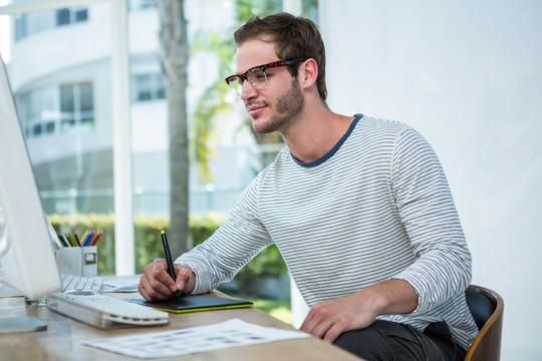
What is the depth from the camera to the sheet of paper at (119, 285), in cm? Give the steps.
Edges: (102, 284), (139, 283)
Real size across the line of sight ≈ 10.7 cm
Apparent size = sqrt((139 - 102)^2 + (284 - 283)^2) = 37 px
Focal length ≈ 650 px
Distance from the camera = focal length * real size / apparent size = 650 * 10.7 / 37 = 188.0 cm
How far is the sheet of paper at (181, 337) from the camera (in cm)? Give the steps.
Edges: (82, 343), (309, 336)
Real size across the line of sight ≈ 34.9 cm
Apparent size = sqrt((309 - 82)^2 + (343 - 336)^2) = 227 px
Distance from the camera = focal length * real size / apparent size = 650 * 34.9 / 227 = 99.9 cm
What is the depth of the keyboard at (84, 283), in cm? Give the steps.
Edges: (61, 283), (102, 284)
Real size across the line of sight ≈ 11.1 cm
Apparent size = sqrt((102 - 61)^2 + (284 - 283)^2) = 41 px
Distance from the camera = focal length * real size / apparent size = 650 * 11.1 / 41 = 176.0 cm
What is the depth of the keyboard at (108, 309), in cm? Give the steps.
Edges: (50, 295), (162, 325)
Real size across the line of sight ≈ 20.7 cm
Apparent size = sqrt((162 - 50)^2 + (325 - 295)^2) = 116 px
Distance from the camera = focal length * real size / apparent size = 650 * 20.7 / 116 = 116.0 cm
